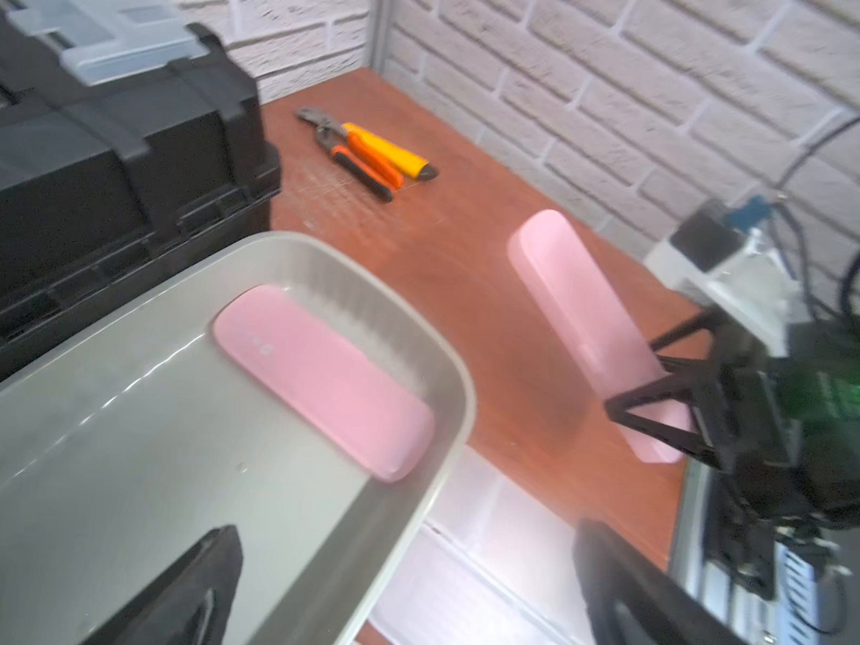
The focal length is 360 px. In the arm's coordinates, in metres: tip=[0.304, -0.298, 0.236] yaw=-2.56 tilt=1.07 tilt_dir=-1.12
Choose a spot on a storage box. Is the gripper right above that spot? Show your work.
Storage box: pixel (70, 447)
Where the gripper would land: (345, 570)
Offset right in the picture ≈ -0.204 m
Offset up in the picture ≈ 0.070 m
Picture right, in the arm's axes = (cos(yaw), sin(yaw)) = (cos(-2.56), sin(-2.56)) = (-0.836, -0.549)
Picture up, in the arm's axes = (-sin(yaw), cos(yaw)) = (0.549, -0.836)
Move = offset right × picture right + offset up × picture up = -0.204 × (-0.836, -0.549) + 0.070 × (0.549, -0.836) = (0.209, 0.053) m
New position = tip + move = (0.304, -0.298) + (0.209, 0.053) = (0.513, -0.245) m
Distance to move = √(0.209² + 0.053²) = 0.216 m
Lined up (within 0.02 m)? 0.216 ≥ 0.02, so no
